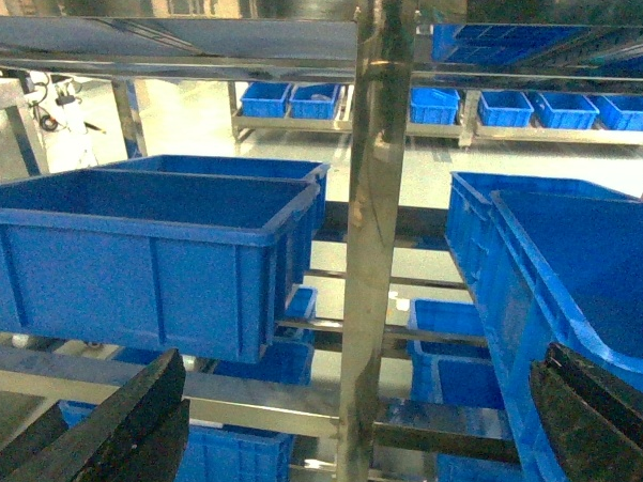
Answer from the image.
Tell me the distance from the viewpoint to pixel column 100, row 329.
54.2 cm
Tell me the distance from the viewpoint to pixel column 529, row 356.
40.1 cm
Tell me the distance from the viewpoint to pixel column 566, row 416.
9.1 cm
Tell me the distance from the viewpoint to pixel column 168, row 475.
9.3 cm
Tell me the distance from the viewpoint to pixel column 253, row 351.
51.4 cm
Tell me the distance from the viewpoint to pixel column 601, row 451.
8.0 cm
